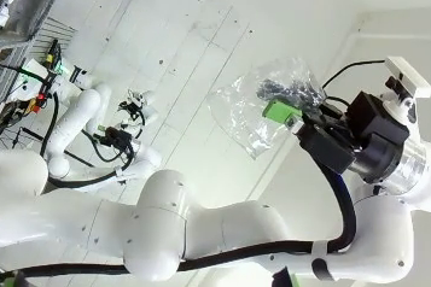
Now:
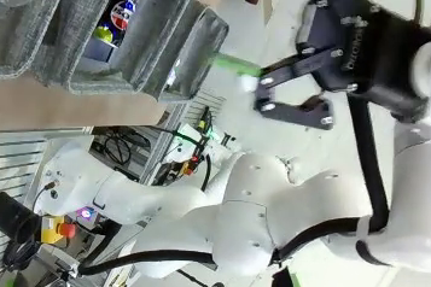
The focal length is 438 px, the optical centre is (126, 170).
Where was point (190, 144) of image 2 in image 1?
[35, 81]
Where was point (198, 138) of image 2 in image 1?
[45, 74]
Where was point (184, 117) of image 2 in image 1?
[29, 52]
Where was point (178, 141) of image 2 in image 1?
[22, 79]
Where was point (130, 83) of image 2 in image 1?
out of view
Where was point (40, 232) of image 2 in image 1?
out of view
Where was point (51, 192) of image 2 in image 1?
out of view
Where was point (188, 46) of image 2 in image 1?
out of view
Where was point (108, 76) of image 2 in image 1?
out of view
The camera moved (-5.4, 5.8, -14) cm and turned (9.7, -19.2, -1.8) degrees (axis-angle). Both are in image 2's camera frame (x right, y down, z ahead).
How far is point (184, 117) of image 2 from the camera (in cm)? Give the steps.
Match in image 1: (29, 52)
Lens distortion: too large to triangulate
Depth ~ 218.6 cm
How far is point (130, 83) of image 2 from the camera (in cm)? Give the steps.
Match in image 1: out of view, so can't triangulate
Depth ~ 75.5 cm
